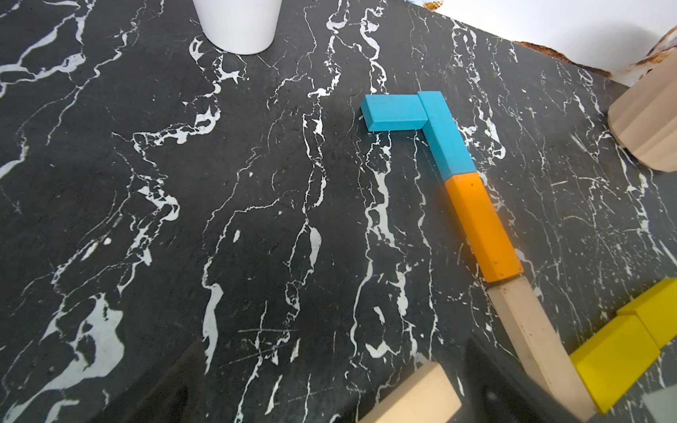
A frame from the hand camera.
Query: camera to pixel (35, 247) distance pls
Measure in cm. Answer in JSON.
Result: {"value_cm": 15.2}
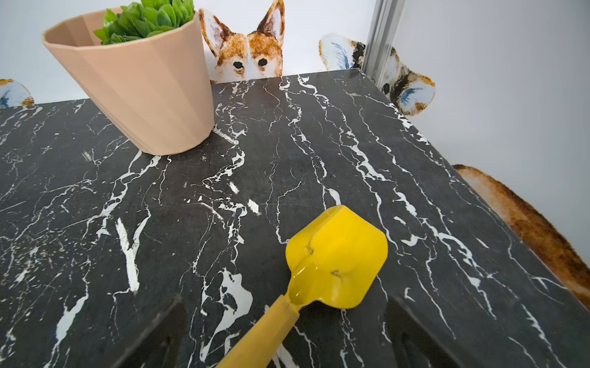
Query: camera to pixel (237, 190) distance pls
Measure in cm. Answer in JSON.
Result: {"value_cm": 22.9}
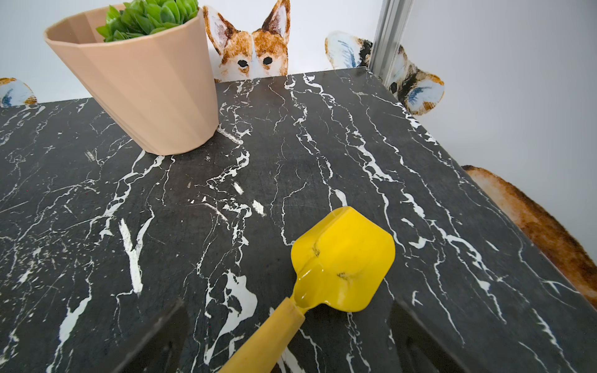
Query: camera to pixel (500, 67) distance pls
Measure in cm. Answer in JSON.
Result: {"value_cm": 24.3}
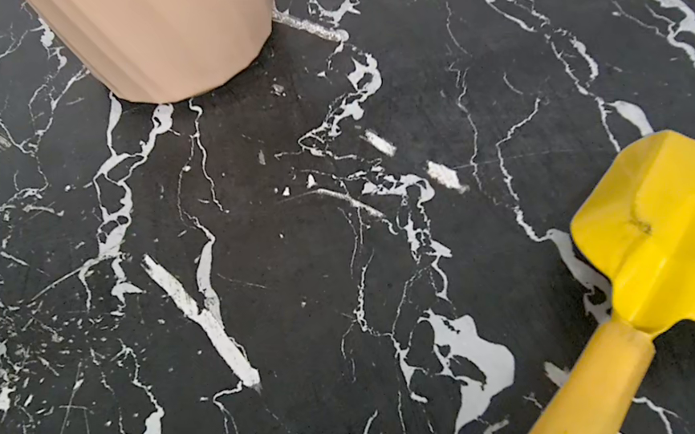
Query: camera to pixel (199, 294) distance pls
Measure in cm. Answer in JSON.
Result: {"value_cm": 22.5}
